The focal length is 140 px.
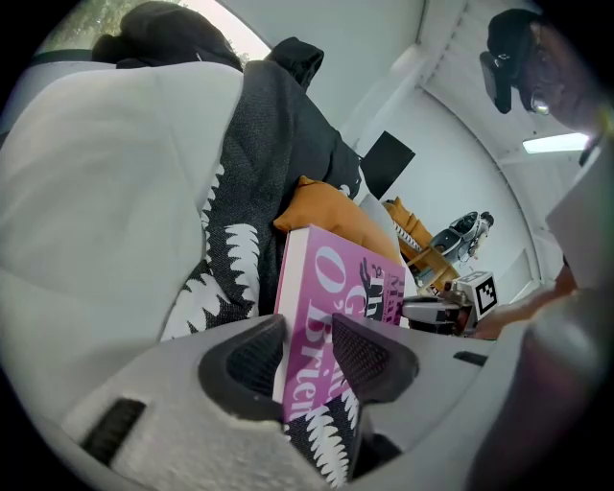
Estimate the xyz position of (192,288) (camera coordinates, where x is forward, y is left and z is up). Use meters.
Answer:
(0.105, 0.099, -0.039)

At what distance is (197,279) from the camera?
0.376 feet

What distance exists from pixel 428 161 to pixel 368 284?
3228 mm

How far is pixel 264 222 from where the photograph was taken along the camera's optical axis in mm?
216

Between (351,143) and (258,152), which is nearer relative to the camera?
(258,152)

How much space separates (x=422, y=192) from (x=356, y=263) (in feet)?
10.412

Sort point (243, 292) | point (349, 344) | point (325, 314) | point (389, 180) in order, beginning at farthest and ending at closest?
point (389, 180) → point (243, 292) → point (325, 314) → point (349, 344)

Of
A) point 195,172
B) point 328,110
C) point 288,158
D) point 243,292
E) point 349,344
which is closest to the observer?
point 349,344

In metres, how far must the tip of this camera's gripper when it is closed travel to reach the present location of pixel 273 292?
0.083

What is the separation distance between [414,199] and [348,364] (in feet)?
10.517

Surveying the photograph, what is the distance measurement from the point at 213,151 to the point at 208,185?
0.048 meters

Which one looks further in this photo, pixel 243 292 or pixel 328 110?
pixel 328 110

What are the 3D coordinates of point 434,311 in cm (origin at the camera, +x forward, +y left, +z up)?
(17.2, -20.2, -10.7)

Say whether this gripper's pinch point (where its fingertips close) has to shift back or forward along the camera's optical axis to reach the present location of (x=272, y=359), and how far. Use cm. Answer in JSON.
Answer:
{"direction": "back", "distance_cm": 3.5}

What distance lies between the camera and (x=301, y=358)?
8.7 centimetres

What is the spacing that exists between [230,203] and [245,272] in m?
0.104

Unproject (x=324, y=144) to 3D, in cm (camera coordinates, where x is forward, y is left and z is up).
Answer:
(35.9, -5.3, 28.0)

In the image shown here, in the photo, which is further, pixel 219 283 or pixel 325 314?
pixel 219 283

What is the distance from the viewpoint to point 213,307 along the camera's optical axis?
3.95 inches

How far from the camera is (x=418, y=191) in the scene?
2245mm

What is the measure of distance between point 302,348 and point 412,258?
231.4 centimetres

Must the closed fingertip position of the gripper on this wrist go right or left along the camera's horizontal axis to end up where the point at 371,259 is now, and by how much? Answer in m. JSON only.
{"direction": "right", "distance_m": 0.053}

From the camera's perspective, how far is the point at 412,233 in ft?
6.530

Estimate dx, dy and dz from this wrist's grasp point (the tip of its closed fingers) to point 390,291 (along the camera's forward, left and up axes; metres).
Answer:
(0.035, -0.087, 0.000)

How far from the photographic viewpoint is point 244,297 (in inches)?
4.63

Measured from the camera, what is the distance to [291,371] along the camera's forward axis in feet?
0.265

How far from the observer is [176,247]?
108mm
